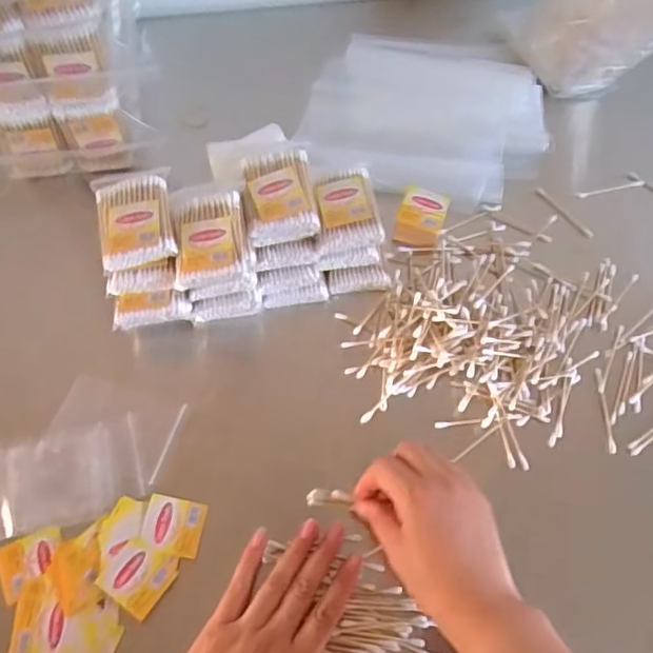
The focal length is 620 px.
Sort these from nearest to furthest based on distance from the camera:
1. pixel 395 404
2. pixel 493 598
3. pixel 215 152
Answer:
pixel 493 598
pixel 395 404
pixel 215 152

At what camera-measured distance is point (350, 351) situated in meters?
0.523

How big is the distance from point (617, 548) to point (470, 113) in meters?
0.417

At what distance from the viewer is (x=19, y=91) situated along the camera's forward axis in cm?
50.3

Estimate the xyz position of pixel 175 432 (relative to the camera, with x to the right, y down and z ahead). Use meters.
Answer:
(-0.120, 0.084, 0.492)

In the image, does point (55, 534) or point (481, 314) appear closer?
point (55, 534)

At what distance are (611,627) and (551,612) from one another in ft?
0.145

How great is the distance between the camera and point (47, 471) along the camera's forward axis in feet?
1.552

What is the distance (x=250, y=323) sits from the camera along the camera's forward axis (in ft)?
1.821

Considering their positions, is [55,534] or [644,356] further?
[644,356]

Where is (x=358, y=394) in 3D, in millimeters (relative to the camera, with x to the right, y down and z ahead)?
(26, 56, 510)

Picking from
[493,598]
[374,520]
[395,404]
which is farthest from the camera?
[395,404]

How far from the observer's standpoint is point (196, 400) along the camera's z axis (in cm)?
50.6

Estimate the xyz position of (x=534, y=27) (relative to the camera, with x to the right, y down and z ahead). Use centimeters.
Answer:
(21.0, -30.1, 62.8)

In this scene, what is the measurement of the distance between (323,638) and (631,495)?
0.853ft

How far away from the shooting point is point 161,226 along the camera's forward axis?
0.473 metres

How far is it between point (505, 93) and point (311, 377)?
359 mm

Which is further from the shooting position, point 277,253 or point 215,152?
point 215,152

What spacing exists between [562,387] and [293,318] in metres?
0.235

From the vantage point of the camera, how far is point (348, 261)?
1.746 ft

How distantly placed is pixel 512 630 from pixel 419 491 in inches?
3.71

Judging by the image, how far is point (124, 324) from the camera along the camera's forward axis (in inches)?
19.14

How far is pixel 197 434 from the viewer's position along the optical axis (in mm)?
492
